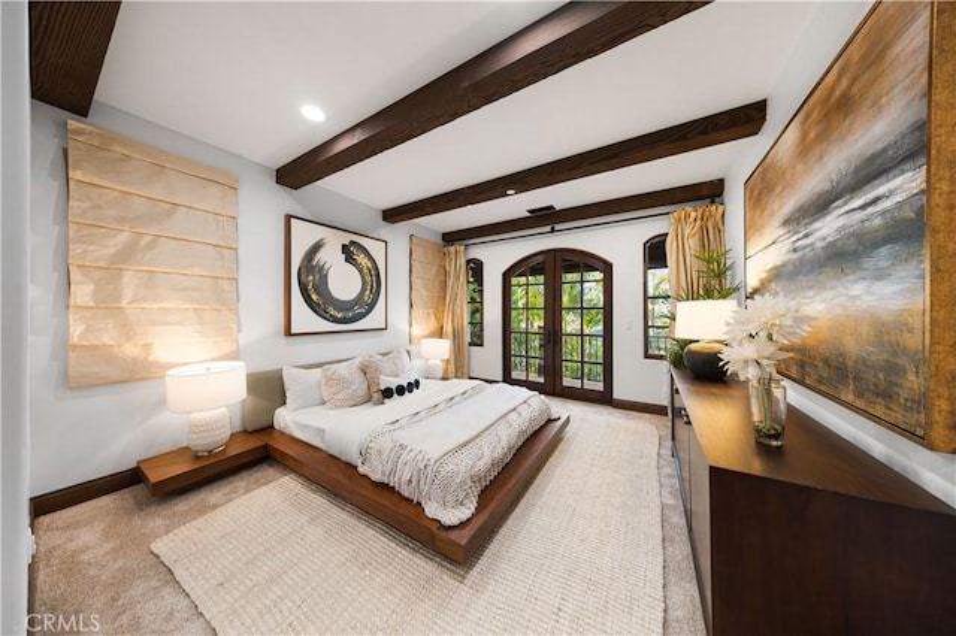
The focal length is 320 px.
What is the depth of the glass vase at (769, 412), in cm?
111.7
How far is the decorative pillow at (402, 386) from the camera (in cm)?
287.2
